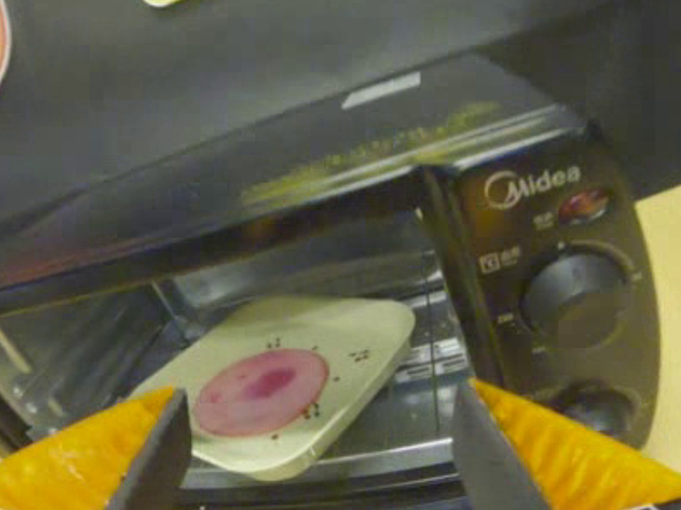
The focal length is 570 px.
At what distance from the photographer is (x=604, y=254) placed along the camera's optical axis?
0.167 metres

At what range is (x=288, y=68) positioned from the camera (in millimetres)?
527

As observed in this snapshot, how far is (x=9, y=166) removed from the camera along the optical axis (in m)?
0.590

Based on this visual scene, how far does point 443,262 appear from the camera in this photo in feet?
0.590

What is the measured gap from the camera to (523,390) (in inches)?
7.80

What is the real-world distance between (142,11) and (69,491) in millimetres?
563

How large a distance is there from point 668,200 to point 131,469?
1.637ft

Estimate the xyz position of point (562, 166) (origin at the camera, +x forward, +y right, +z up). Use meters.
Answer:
(0.154, 0.066, 0.028)

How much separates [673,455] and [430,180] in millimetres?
208

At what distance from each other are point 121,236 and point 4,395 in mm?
137

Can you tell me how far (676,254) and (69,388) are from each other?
1.444ft

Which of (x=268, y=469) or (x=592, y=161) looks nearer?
(x=592, y=161)

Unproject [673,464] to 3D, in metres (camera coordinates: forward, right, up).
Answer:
(0.220, 0.162, -0.123)

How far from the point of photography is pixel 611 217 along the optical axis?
0.528 feet

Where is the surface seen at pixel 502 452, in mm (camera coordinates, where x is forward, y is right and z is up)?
(112, 35, -50)

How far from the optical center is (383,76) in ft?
1.713

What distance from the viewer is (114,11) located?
1.672ft

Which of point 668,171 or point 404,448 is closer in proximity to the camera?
point 404,448

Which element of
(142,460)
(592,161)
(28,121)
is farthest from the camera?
(28,121)

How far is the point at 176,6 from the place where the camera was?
507 mm

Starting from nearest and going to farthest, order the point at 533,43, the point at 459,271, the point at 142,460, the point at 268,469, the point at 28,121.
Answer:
the point at 142,460 < the point at 459,271 < the point at 268,469 < the point at 533,43 < the point at 28,121

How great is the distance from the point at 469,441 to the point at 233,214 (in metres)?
0.113

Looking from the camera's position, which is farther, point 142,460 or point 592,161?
point 592,161
